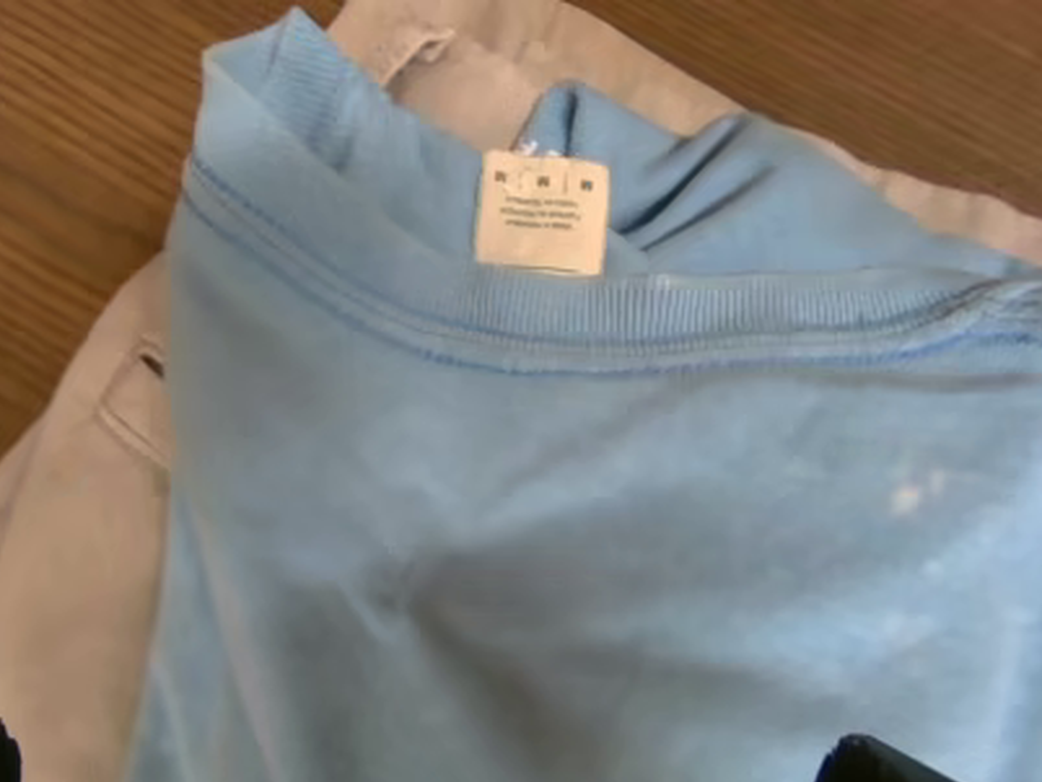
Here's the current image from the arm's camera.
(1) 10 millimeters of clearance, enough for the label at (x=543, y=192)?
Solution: nope
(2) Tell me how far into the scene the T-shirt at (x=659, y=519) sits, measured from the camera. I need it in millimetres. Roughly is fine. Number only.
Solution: 158
